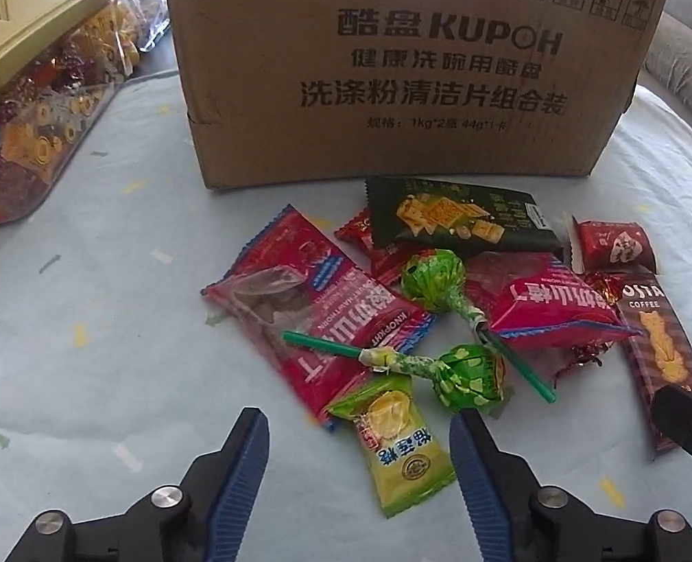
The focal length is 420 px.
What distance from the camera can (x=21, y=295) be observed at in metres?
0.169

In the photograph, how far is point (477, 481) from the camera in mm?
87

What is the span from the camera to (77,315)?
0.162 m

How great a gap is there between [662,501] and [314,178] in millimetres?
218

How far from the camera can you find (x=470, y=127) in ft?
0.636

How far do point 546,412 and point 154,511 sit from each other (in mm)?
133

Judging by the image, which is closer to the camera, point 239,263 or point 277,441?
point 277,441

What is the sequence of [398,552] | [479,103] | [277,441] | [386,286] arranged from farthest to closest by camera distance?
1. [479,103]
2. [386,286]
3. [277,441]
4. [398,552]

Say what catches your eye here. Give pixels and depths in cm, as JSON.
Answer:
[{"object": "yellow-green candy", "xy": [402, 451], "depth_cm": 12.0}, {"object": "cardboard box", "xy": [405, 42], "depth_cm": 15.4}]

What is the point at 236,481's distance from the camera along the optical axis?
0.084 meters

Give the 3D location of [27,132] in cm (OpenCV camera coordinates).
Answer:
(-19.2, -9.4, 19.0)

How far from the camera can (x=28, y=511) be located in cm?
10.7

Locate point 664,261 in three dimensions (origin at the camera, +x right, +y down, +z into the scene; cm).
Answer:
(18.0, -1.4, 19.0)

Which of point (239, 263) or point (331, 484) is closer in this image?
point (331, 484)

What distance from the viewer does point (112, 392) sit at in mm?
141

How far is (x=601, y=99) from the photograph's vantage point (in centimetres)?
17.9

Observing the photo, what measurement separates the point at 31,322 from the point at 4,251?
0.069m

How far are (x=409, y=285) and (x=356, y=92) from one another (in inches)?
3.47
